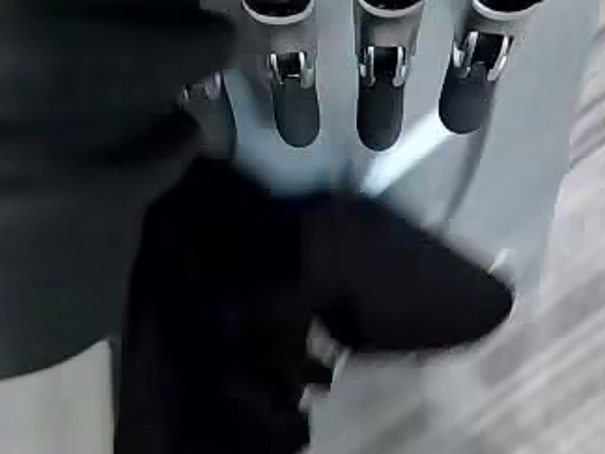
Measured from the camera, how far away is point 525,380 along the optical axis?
566 mm

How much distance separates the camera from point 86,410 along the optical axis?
0.232ft

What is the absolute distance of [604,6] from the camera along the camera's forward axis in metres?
0.596

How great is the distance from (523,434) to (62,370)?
58.1 centimetres

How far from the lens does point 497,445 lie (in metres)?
0.564

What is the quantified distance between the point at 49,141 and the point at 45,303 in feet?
0.055

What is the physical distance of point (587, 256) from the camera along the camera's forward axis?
0.563 m

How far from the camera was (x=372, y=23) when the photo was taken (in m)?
0.138

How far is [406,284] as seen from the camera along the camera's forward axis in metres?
0.218

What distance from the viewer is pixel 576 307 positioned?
21.95 inches

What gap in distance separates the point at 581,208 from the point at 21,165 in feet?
1.965

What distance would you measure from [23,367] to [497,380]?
57.5cm

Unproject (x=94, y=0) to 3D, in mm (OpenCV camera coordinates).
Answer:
(-17, -18, 51)

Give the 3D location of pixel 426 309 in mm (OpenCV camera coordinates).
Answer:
(48, 32, 222)

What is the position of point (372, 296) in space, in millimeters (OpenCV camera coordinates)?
(26, 26, 220)

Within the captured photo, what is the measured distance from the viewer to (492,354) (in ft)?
1.883

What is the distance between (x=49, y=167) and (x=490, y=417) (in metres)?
0.591
